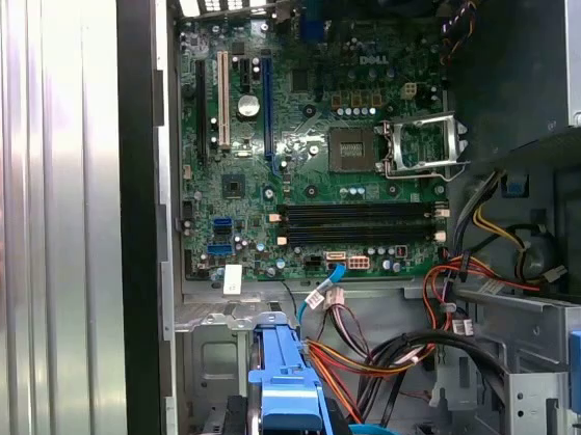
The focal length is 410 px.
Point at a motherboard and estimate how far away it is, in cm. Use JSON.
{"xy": [290, 197], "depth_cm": 37.8}
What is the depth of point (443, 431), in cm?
38.3
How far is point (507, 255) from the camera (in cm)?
38.5
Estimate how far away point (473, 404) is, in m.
0.333
